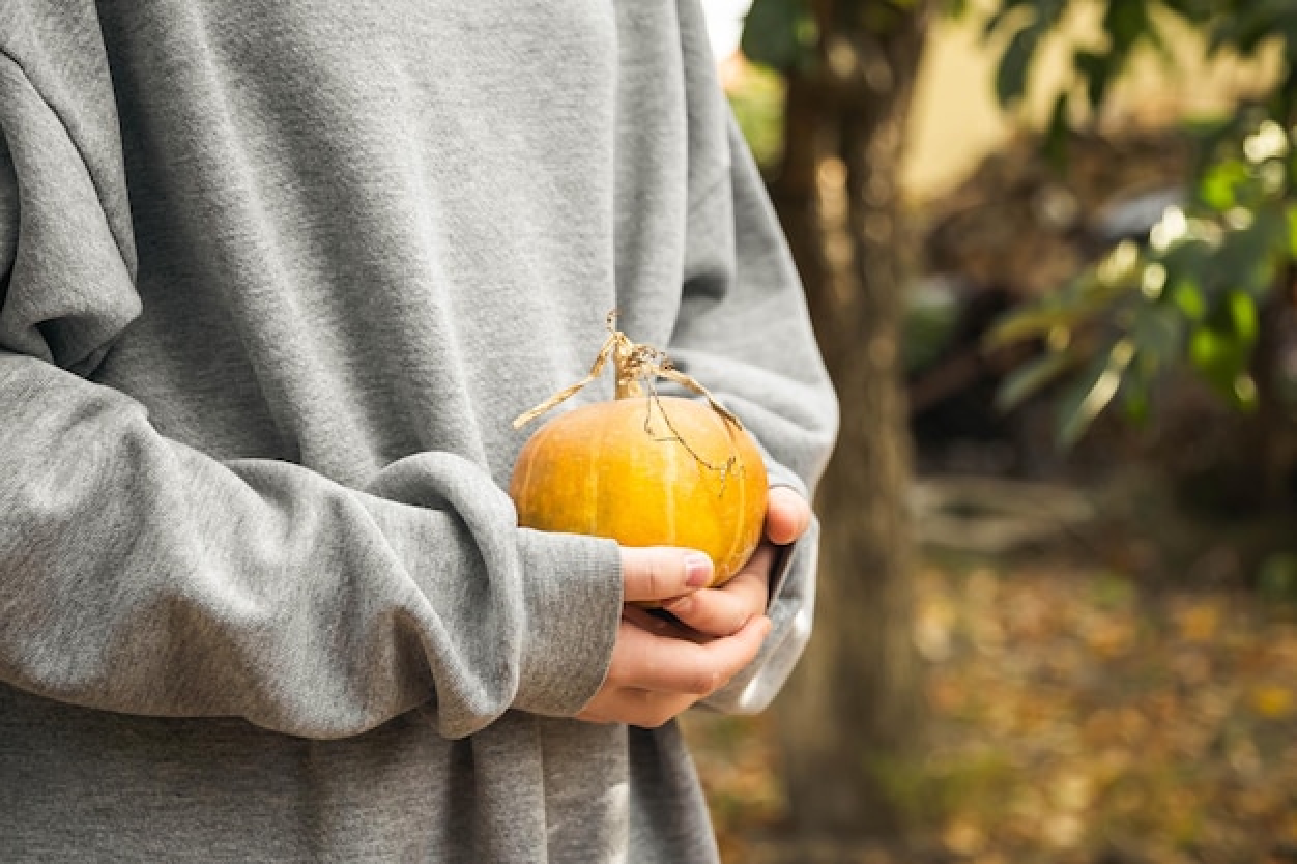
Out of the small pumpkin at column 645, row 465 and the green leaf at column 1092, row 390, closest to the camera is the small pumpkin.
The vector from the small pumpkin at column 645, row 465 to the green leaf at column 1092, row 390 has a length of 35.1 in.
